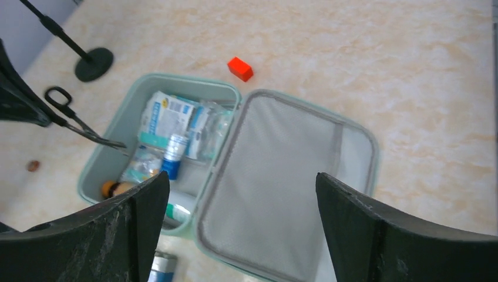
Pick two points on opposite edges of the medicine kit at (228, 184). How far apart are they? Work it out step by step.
Real size ≈ 24.7 cm
Endpoints: (200, 249), (271, 89)
Size in the image = sqrt((271 - 200)^2 + (249 - 89)^2) = 175 px
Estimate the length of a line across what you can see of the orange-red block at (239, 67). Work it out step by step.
Real size ≈ 5.5 cm
Endpoints: (230, 61), (251, 76)
Size in the image = sqrt((251 - 230)^2 + (76 - 61)^2) = 26 px
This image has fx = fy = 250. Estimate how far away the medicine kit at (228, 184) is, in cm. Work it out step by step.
Depth = focal length * real size / size in the image = 250 * 24.7 / 175 = 35.3 cm
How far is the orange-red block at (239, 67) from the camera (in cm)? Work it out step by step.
Depth = focal length * real size / size in the image = 250 * 5.5 / 26 = 52.9 cm
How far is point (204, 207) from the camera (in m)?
0.330
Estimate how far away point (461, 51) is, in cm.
43.9
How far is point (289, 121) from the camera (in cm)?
38.3
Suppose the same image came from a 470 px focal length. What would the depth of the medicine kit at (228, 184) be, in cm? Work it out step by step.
Depth = focal length * real size / size in the image = 470 * 24.7 / 175 = 66.3 cm
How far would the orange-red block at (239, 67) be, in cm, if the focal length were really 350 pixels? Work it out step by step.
Depth = focal length * real size / size in the image = 350 * 5.5 / 26 = 74.0 cm
